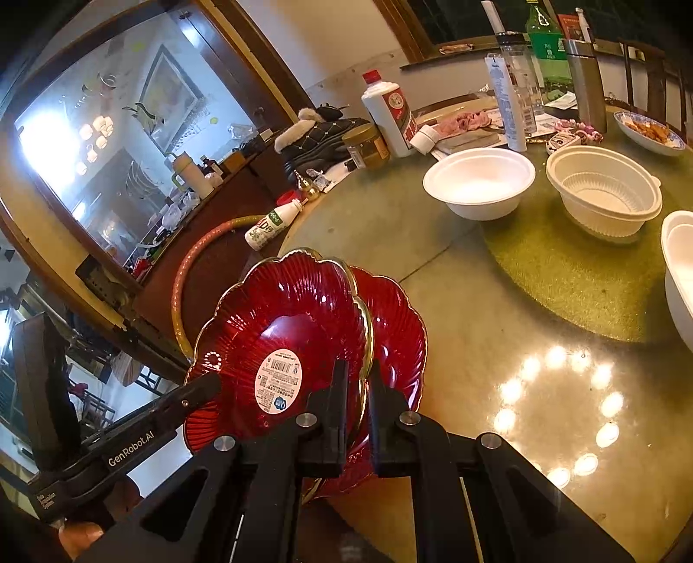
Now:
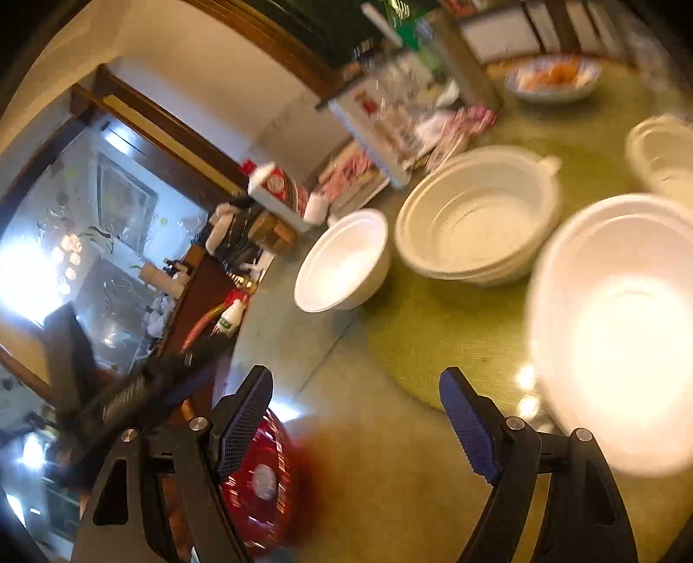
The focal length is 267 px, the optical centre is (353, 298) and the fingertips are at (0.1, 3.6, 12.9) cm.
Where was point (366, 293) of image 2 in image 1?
[496, 212]
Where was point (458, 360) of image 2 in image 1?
[582, 286]
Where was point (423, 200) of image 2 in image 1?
[562, 160]
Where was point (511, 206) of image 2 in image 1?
[617, 197]
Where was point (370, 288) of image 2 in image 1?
[502, 209]
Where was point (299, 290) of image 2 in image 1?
[431, 185]
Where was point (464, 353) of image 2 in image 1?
[587, 281]
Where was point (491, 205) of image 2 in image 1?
[603, 191]
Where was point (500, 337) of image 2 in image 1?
[613, 278]
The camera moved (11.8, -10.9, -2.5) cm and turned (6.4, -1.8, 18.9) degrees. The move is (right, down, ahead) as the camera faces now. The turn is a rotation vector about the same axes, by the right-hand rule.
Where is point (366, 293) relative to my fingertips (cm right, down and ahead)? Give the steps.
Match in image 1: (496, 212)
Lens distortion: too large to triangulate
Depth ~ 26.4 cm
Right of the camera = (x - centre x) * depth / focal length = (366 - 353) * 26.4 / 267 = 1.3 cm
Down from the camera = (y - centre y) * depth / focal length = (293 - 298) * 26.4 / 267 = -0.5 cm
From the fingertips = (right, down, depth) - fingertips = (1.3, -0.5, 26.4) - (0.1, 3.6, 12.9) = (1.2, -4.1, 13.5) cm
Between the fingers? no
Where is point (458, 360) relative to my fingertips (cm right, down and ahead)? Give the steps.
Match in image 1: (582, 286)
Lens distortion: too large to triangulate
Depth ~ 19.6 cm
Right of the camera ~ 8.2 cm
Down from the camera ~ 5.0 cm
From the fingertips = (right, down, depth) - fingertips = (8.2, 5.0, 19.6) - (0.1, 3.6, 12.9) = (8.1, 1.4, 6.7) cm
Between the fingers? no
